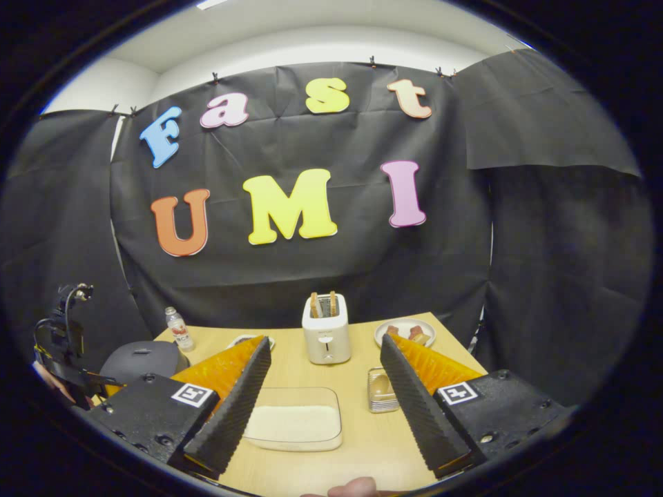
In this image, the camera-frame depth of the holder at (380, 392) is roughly 37.4 cm.
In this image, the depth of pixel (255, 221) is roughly 87.6 cm.
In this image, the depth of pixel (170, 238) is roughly 80.4 cm.
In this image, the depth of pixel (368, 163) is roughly 88.9 cm.
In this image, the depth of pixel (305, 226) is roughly 90.0 cm.
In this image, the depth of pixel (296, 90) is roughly 79.9 cm.
